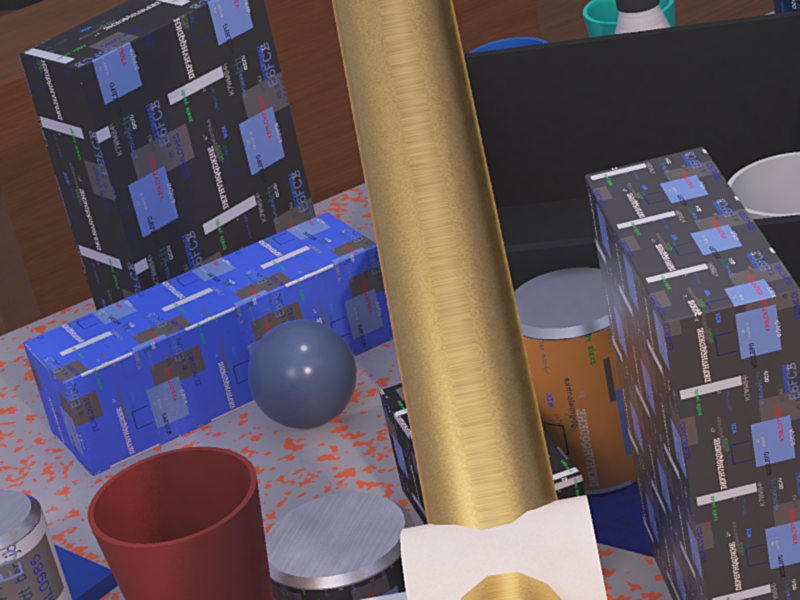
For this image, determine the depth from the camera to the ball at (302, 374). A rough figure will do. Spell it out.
One hundred twenty-seven centimetres.

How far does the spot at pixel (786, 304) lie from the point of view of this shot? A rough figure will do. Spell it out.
Ninety centimetres.

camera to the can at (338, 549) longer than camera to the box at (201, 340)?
No.

